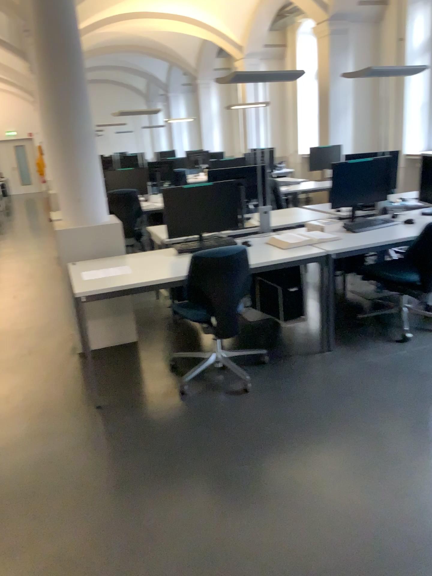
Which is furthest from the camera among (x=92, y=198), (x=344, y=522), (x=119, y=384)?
(x=92, y=198)

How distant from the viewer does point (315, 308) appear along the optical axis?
337 cm

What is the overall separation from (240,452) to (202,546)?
579 millimetres

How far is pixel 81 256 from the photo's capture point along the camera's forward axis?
3482 millimetres

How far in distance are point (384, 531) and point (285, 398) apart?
104 centimetres

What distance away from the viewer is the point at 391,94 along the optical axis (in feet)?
13.3

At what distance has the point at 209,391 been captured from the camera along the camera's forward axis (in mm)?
2949

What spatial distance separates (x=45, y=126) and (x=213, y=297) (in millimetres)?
1751

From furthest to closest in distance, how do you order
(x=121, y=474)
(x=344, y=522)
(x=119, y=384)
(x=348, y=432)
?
(x=119, y=384) > (x=348, y=432) > (x=121, y=474) > (x=344, y=522)

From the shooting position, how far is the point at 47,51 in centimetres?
323

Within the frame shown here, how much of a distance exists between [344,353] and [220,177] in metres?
1.80

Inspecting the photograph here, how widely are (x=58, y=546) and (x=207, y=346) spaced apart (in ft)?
4.63

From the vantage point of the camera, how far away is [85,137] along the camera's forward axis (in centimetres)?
346

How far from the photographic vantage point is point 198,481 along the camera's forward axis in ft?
7.15

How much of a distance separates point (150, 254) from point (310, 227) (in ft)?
4.34

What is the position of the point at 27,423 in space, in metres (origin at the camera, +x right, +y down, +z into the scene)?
(-1.08, 0.81, 2.76)

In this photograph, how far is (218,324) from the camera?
2.95 metres

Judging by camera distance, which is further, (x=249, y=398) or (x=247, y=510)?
(x=249, y=398)

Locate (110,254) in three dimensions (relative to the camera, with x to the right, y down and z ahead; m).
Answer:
(-0.77, -0.20, 3.55)

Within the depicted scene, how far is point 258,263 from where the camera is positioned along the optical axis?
308cm

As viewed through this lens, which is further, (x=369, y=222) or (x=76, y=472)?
(x=369, y=222)

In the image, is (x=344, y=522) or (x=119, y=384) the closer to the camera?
(x=344, y=522)

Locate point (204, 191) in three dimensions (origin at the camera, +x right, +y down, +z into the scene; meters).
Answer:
(-0.07, -0.65, 3.46)
